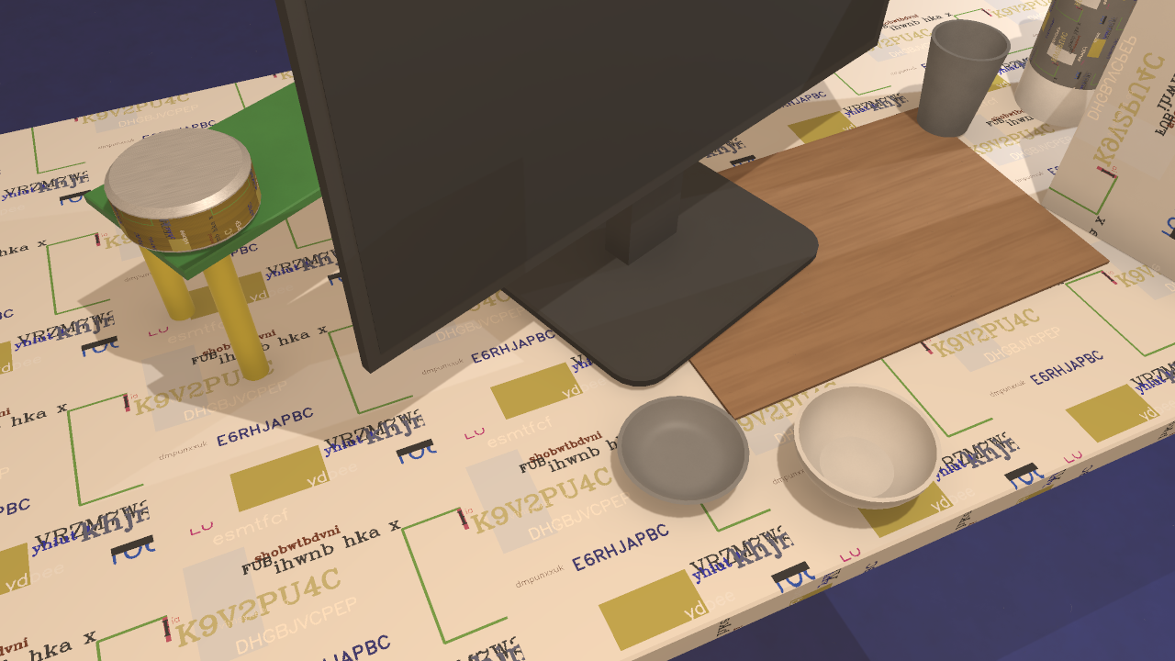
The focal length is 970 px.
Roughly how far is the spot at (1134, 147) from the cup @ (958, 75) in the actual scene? 15.3 centimetres
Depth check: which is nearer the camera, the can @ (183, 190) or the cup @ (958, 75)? the can
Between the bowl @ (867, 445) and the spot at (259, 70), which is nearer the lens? the bowl @ (867, 445)
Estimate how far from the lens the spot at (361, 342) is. 55.2 centimetres
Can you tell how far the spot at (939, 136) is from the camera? 87.4 centimetres
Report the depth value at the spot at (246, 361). 66.0 centimetres
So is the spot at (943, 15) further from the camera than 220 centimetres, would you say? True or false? false
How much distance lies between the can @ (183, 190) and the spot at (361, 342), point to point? 14.1 centimetres
